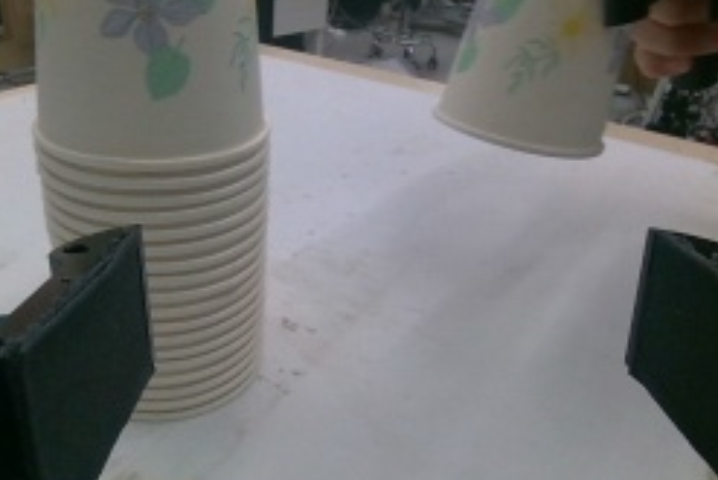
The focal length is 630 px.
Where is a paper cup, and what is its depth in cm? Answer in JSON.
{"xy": [542, 56], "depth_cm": 22.4}
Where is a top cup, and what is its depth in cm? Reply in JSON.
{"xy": [146, 71], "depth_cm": 16.3}
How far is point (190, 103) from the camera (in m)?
0.170
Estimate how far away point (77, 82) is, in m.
0.166
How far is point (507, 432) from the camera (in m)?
0.227
